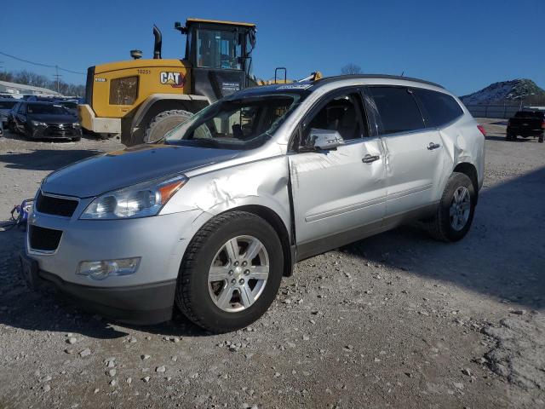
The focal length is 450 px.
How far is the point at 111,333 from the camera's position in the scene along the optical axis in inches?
122

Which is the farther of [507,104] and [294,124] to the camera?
[507,104]

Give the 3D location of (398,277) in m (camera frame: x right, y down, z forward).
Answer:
(1.17, 0.67, 4.14)

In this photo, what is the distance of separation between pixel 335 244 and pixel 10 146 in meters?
15.5

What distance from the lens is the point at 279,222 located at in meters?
3.28

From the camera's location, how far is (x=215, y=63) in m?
9.99

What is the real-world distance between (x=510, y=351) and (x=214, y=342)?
1906 millimetres

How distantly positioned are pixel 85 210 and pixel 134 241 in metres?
0.38

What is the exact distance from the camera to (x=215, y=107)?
15.0ft

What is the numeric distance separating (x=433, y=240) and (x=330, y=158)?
2.24 m

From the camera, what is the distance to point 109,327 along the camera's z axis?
317cm

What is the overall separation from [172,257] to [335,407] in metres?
1.24

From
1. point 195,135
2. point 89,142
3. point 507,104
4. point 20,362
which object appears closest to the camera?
point 20,362

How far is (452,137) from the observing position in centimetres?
484

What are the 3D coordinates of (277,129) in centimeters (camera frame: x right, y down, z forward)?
(4, -58, 346)

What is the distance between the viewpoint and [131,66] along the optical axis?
10.0 m

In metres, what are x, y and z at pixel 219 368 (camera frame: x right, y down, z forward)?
(-0.32, 0.98, 2.69)

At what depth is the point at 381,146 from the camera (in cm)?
402

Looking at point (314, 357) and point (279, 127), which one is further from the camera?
point (279, 127)

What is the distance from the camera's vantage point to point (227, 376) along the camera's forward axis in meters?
2.61

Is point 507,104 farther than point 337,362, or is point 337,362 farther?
point 507,104

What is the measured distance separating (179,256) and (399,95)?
2.94 metres

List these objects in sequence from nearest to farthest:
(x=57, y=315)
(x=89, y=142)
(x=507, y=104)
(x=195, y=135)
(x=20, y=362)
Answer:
(x=20, y=362), (x=57, y=315), (x=195, y=135), (x=89, y=142), (x=507, y=104)
